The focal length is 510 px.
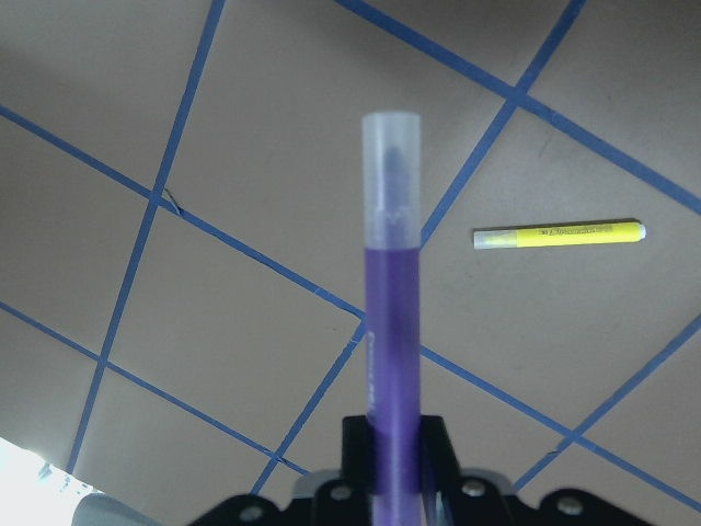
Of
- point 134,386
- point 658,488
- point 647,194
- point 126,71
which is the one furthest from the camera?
point 134,386

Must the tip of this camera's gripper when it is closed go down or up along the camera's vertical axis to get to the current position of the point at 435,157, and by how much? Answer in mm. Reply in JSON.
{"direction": "up", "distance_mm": 146}

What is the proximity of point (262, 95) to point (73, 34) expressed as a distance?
17.5 centimetres

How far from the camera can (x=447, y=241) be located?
44.9cm

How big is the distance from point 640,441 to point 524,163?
30.5 cm

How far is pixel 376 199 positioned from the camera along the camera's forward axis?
13.3 cm

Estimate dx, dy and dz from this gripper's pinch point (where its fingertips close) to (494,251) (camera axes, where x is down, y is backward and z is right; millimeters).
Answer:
(-69, -283, 111)

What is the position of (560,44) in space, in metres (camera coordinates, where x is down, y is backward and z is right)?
(-0.159, -0.366, 0.149)

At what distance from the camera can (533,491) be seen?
552 millimetres

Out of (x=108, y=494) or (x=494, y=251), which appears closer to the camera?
(x=494, y=251)

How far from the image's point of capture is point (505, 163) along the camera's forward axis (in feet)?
1.344

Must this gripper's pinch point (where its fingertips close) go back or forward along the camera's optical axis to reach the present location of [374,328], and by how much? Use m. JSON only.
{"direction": "back", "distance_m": 0.023}

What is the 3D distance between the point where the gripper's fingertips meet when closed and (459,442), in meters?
0.419

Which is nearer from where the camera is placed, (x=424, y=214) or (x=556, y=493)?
(x=556, y=493)

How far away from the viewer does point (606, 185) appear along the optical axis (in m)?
0.401

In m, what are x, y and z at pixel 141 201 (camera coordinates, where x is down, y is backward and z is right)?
(-0.063, -0.497, -0.207)

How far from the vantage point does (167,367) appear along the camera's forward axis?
588mm

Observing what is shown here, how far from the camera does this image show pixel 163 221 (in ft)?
1.646

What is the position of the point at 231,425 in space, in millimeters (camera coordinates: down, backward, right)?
(192, -608, -146)

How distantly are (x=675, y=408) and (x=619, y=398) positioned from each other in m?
0.050

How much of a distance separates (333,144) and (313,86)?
49mm

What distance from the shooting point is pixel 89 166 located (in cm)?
49.2

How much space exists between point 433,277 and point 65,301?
1.368ft

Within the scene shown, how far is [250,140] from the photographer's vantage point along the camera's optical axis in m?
0.446

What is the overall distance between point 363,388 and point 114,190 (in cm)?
32.2

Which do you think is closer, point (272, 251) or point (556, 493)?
point (556, 493)

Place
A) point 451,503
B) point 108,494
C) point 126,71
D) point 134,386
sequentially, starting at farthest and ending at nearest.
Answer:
point 108,494 > point 134,386 > point 126,71 > point 451,503
